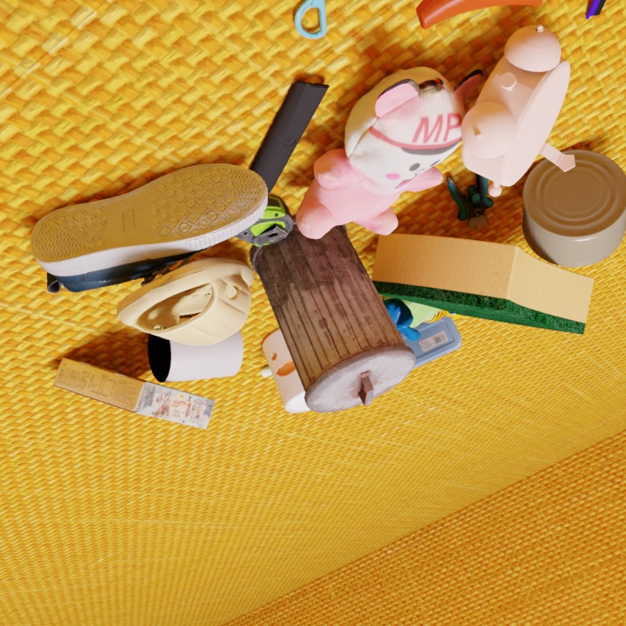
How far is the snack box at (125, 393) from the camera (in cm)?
101.4
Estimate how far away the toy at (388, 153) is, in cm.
78.9
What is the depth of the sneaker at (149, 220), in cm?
77.7
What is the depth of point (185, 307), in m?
0.800
